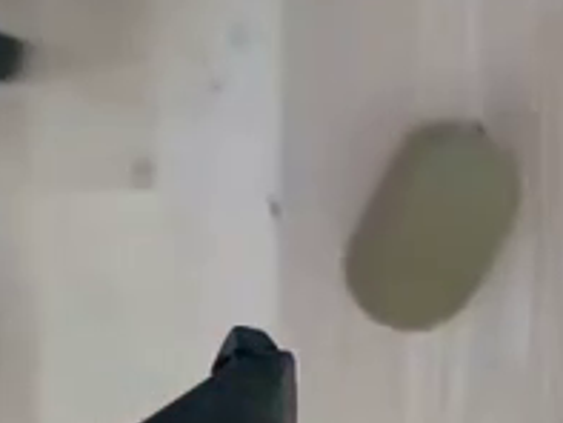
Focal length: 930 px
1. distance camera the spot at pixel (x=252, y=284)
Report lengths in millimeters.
342mm
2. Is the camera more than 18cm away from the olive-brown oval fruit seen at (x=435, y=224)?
yes
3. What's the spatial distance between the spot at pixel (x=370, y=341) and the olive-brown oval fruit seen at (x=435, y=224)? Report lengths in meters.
0.066m
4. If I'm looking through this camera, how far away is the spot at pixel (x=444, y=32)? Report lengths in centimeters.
31.5cm
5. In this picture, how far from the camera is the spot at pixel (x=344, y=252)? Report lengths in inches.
13.1in
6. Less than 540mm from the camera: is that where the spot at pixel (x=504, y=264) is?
yes
